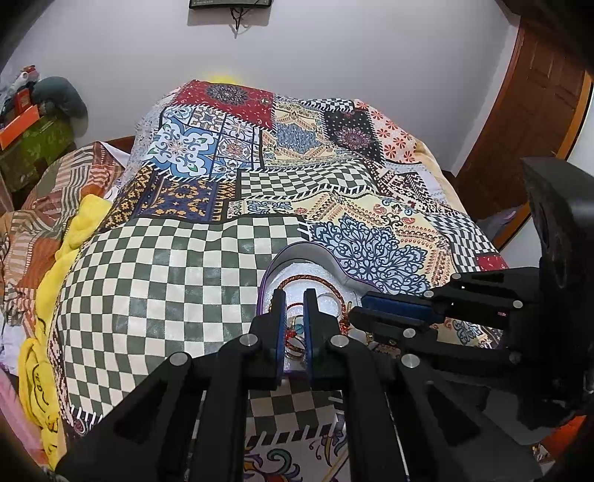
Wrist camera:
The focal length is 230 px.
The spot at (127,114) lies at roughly 90 cm from the camera.
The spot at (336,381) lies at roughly 6 cm from the camera.
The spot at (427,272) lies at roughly 20 cm from the camera.
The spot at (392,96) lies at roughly 121 cm from the camera.
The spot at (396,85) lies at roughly 114 cm from the camera.
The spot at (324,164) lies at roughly 38 cm from the camera.
